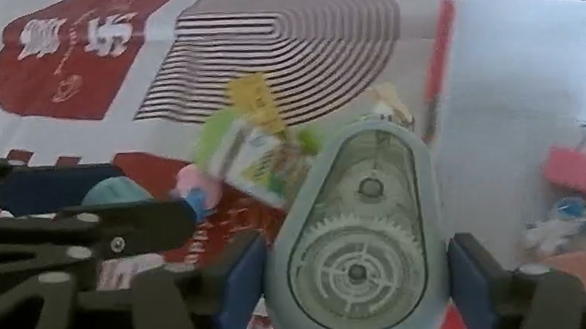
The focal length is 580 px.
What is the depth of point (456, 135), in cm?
41.7
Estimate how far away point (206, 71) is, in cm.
50.2
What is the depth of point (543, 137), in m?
0.406
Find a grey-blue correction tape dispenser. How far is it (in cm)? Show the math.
Position in the image: (355, 247)
Edge pixels: (271, 253), (442, 238)
Span in the image = √((442 − 271)² + (253 − 238)²) = 172 px
Physical span ≈ 4.1 cm
Distance = focal length × physical span / span in the image = 580 × 4.1 / 172 = 13.8 cm
